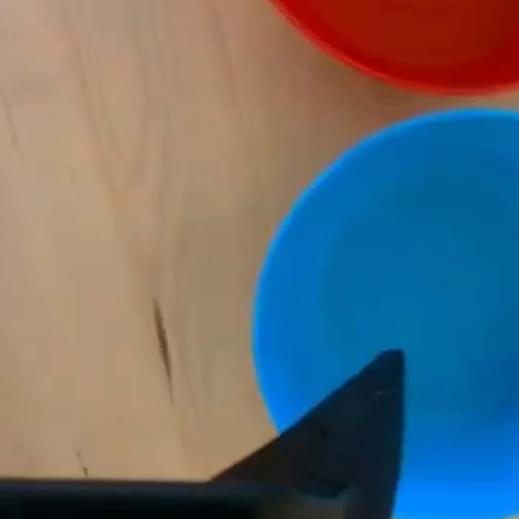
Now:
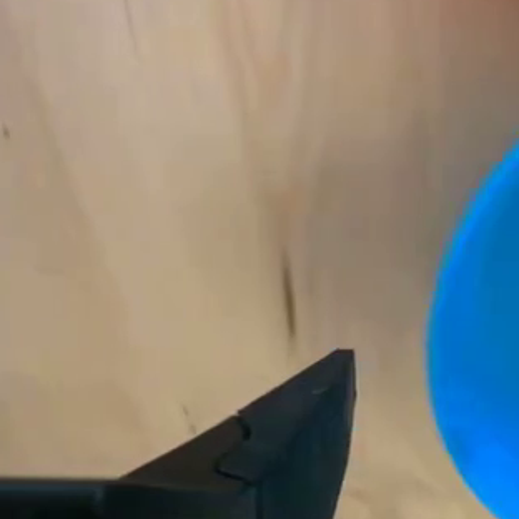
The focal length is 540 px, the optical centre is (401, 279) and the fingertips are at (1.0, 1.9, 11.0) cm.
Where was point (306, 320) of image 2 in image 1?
[178, 355]
